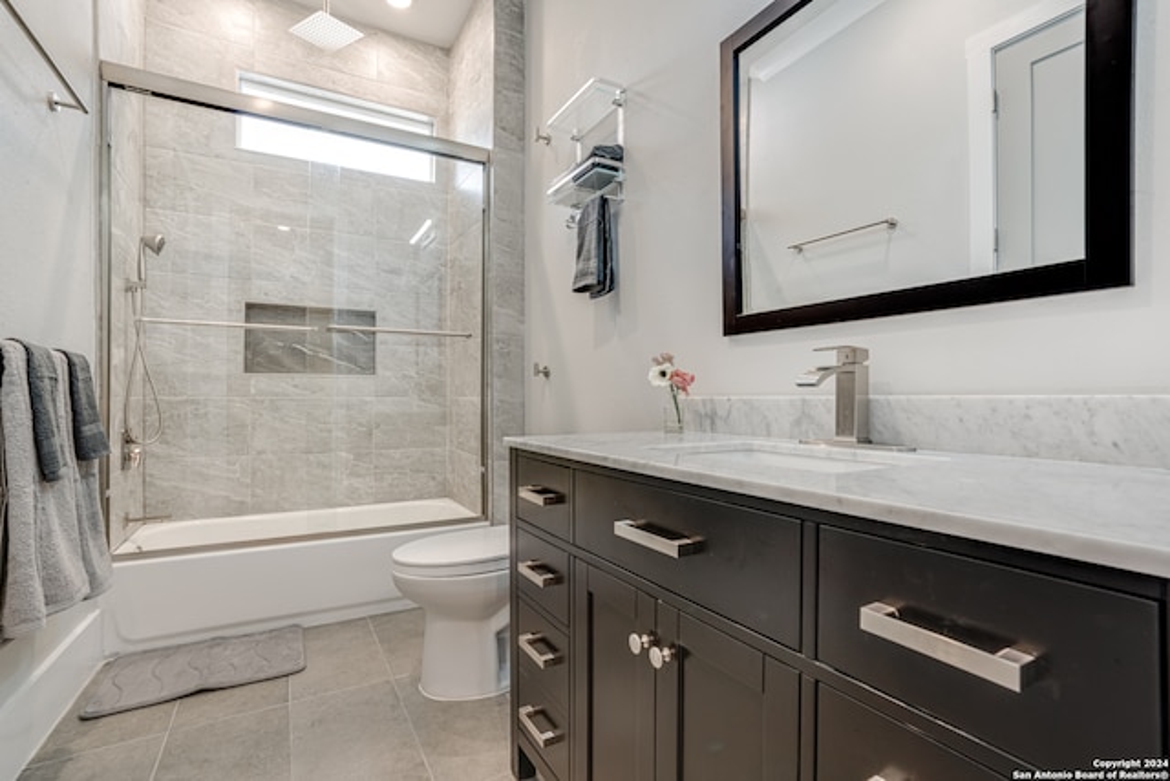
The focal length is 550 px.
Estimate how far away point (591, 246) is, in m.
1.991
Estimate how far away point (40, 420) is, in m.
1.330
